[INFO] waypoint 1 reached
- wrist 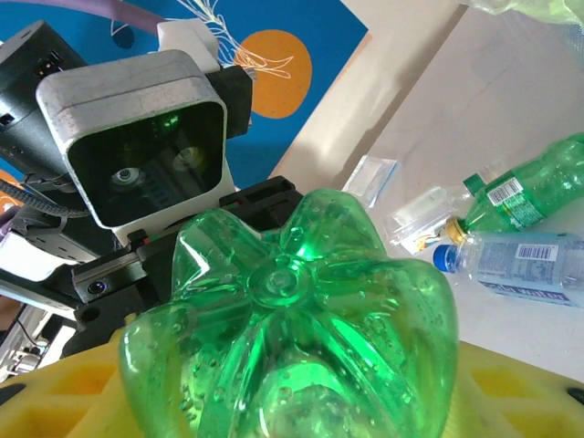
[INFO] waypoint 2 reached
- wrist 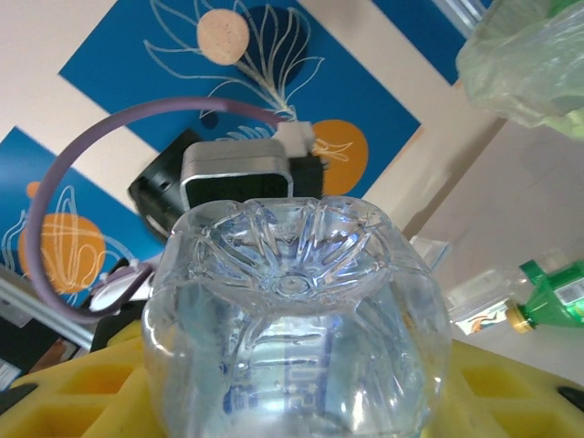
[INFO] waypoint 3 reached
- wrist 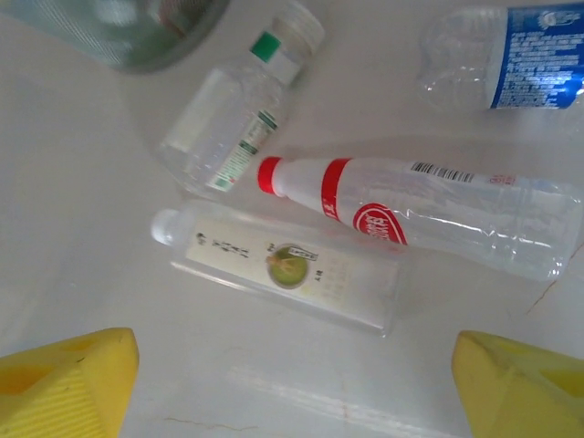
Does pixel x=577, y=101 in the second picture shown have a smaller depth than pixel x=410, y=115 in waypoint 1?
Yes
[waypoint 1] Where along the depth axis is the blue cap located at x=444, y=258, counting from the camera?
405 millimetres
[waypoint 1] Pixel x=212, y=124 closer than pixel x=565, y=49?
Yes
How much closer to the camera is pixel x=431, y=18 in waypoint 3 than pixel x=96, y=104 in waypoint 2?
417 millimetres
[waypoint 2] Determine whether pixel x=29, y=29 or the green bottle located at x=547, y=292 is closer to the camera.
The green bottle located at x=547, y=292
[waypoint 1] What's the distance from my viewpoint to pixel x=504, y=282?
333 millimetres
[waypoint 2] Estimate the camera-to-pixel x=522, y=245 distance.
525 millimetres
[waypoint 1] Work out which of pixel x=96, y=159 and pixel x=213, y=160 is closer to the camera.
Pixel x=96, y=159
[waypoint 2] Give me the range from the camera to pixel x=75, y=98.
678 millimetres
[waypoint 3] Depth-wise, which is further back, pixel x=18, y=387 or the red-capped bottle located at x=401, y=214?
The red-capped bottle located at x=401, y=214
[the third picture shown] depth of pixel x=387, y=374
257 millimetres
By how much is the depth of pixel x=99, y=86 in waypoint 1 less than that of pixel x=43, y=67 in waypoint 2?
576 millimetres
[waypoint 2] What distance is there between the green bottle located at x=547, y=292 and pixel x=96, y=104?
780 millimetres
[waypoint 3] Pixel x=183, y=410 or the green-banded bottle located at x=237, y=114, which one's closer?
The green-banded bottle located at x=237, y=114
